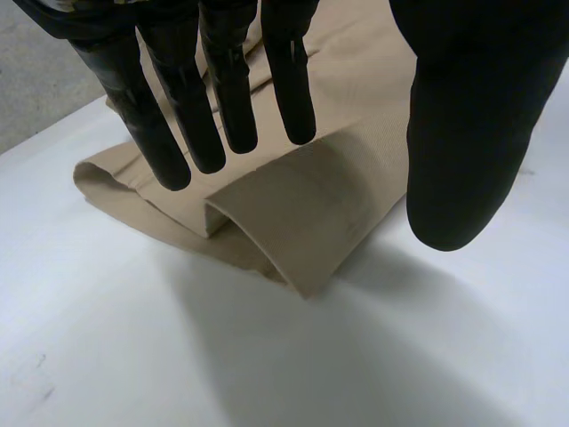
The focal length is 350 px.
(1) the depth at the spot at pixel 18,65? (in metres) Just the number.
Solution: 0.554
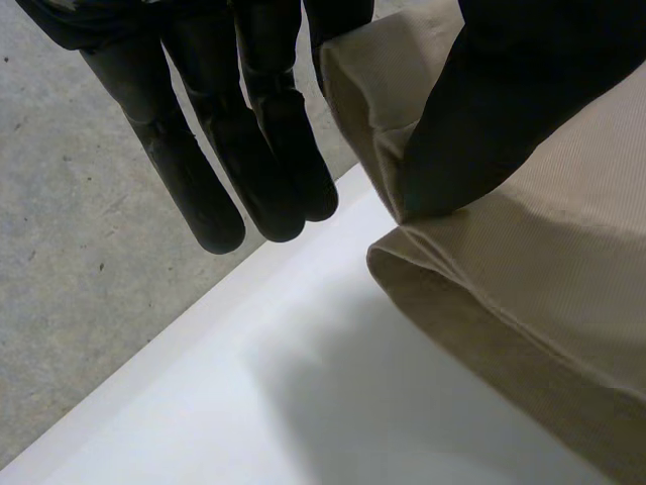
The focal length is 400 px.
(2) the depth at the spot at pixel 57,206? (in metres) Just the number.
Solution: 0.421
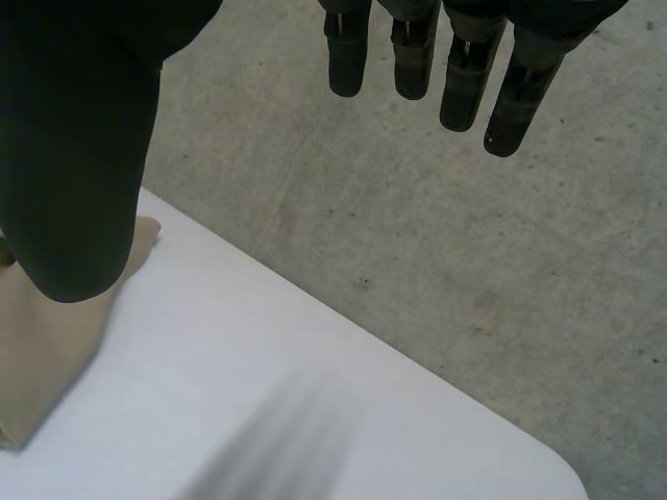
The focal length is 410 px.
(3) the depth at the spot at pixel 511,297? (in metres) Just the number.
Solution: 0.651
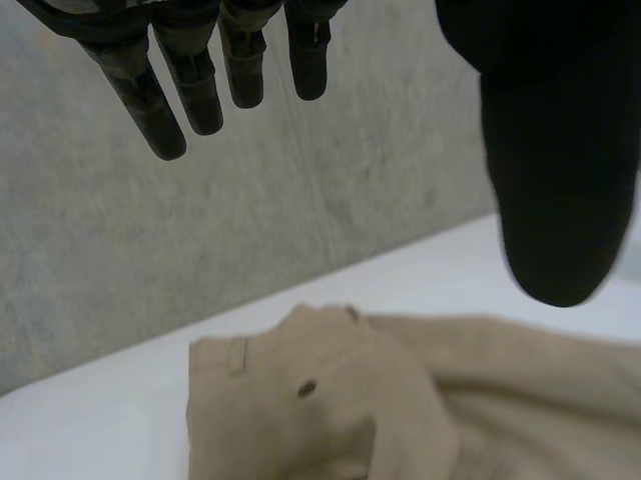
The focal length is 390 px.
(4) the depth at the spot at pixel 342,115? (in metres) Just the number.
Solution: 0.653
